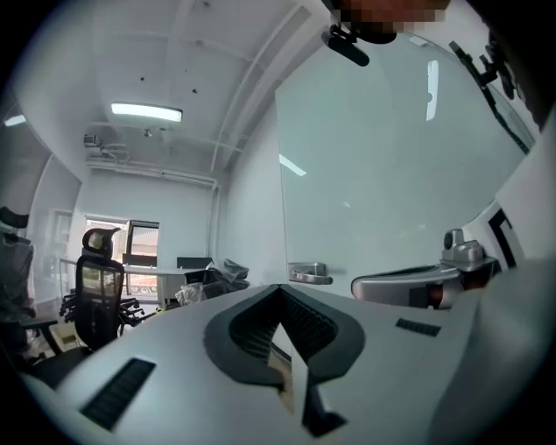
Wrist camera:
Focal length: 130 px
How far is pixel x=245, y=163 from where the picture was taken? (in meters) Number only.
2.419
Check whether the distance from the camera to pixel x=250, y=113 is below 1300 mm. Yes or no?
no
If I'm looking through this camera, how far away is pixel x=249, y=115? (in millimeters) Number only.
1775
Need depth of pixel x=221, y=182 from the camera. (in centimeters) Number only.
314.5
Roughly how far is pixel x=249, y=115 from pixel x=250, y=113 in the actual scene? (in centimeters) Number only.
4.1
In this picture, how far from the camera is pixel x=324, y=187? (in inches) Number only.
17.2
